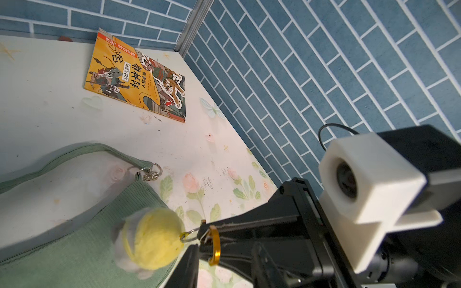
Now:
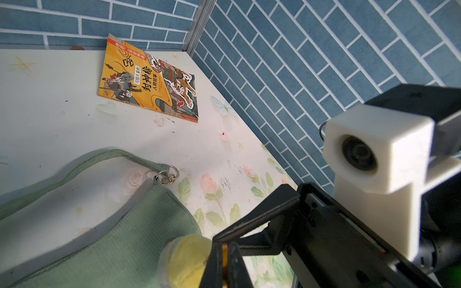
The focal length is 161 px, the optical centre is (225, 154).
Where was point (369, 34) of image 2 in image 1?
[346, 55]
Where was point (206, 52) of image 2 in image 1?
[198, 55]
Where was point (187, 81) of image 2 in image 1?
[177, 81]
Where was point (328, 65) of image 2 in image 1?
[310, 78]
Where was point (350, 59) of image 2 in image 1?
[330, 75]
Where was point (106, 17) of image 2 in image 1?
[97, 11]
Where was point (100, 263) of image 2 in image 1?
[74, 254]
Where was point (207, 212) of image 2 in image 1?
[188, 210]
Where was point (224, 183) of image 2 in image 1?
[207, 183]
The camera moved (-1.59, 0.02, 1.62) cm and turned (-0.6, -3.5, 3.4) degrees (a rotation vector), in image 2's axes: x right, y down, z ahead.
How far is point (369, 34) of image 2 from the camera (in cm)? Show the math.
In image 1: (346, 55)
Lens distortion: small, but non-square pixels can throw off triangulation
Estimated depth ≈ 38.8 cm
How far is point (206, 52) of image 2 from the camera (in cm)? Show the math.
In image 1: (198, 55)
Lens distortion: small, but non-square pixels can throw off triangulation
Estimated depth ≈ 61.9 cm
